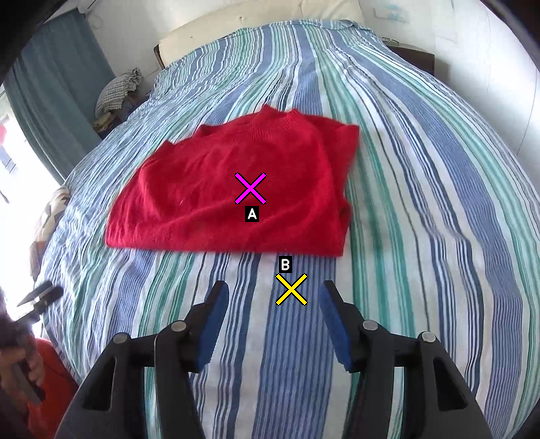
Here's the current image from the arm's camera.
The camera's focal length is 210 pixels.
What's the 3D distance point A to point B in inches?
About 4.7in.
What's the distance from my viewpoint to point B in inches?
It's roughly 6.2in from the lens.
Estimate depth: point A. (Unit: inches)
Point A sits about 8.8in away.
